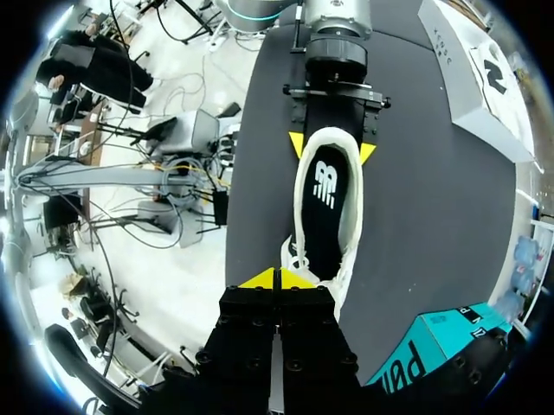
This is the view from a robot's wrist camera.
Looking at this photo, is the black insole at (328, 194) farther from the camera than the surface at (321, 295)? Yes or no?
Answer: yes
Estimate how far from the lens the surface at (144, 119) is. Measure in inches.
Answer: Maybe 53 inches.
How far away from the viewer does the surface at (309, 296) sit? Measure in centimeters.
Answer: Roughly 8 centimeters from the viewpoint.
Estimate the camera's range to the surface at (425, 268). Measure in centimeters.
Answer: Looks like 23 centimeters.
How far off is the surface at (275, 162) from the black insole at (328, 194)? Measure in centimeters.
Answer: 10 centimeters or so.
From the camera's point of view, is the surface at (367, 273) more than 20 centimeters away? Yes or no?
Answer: yes
